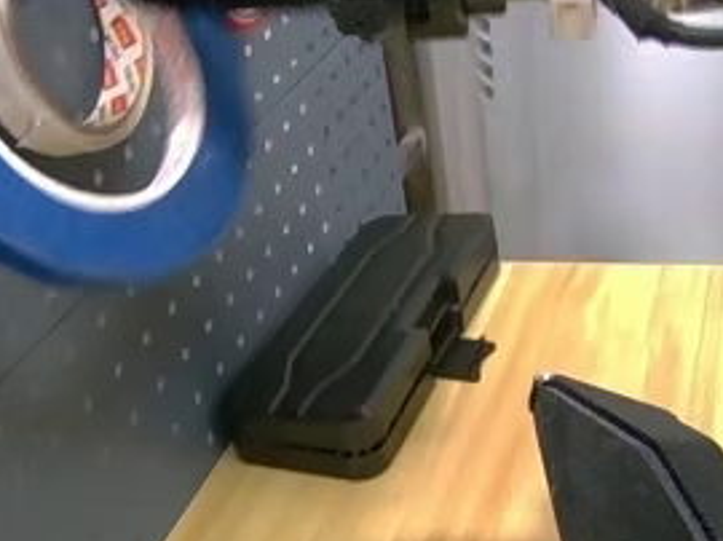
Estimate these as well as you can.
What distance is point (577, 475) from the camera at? In this image, the depth of point (577, 475) is roughly 12.1 centimeters.
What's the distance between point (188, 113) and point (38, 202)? The distance from point (188, 113) to point (38, 202) is 8.1 centimeters.
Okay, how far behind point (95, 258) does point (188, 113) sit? The difference in camera distance, point (188, 113) minus point (95, 258), is 5.7 centimeters.
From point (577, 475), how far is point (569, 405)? Measured point to point, point (577, 475) and point (569, 405) are 0.8 centimeters apart.
